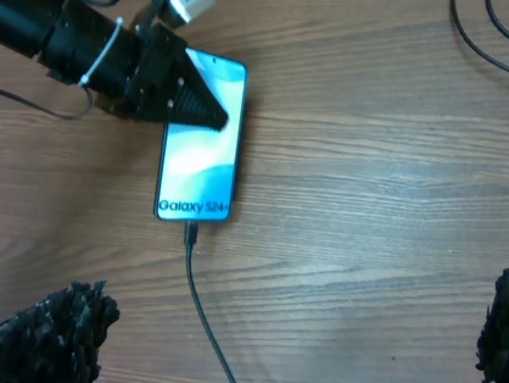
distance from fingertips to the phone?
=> approx. 29.8cm
